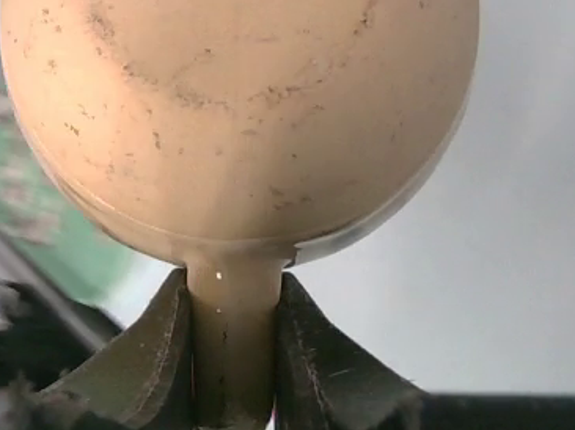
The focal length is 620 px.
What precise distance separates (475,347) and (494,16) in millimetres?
166

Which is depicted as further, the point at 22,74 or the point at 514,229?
the point at 514,229

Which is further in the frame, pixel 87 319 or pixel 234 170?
pixel 87 319

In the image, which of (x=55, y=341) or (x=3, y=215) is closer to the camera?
(x=55, y=341)

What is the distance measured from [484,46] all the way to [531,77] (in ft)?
0.102

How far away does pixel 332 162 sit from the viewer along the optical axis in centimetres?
9.9

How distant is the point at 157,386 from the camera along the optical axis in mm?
79

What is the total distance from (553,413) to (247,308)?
0.079 meters

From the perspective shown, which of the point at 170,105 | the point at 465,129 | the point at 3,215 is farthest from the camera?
the point at 3,215

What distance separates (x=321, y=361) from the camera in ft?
0.292

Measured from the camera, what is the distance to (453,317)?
0.309 metres

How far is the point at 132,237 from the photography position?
10.7 centimetres

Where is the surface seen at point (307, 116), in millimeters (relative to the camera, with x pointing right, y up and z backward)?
(3, 15, -97)

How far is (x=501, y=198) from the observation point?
0.993 feet

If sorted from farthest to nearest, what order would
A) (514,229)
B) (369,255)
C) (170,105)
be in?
(369,255), (514,229), (170,105)

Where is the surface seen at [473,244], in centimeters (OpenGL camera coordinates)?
(9.1, -1.4, -30.8)

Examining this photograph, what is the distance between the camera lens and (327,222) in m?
0.103

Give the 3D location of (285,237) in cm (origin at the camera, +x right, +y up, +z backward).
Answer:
(-0.1, -0.4, -10.2)

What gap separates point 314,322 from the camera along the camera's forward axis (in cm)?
10.4

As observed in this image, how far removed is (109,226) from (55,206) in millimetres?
456

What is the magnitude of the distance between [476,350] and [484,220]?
6.3cm

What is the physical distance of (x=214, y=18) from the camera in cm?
9.6

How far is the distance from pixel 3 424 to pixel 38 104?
0.080m
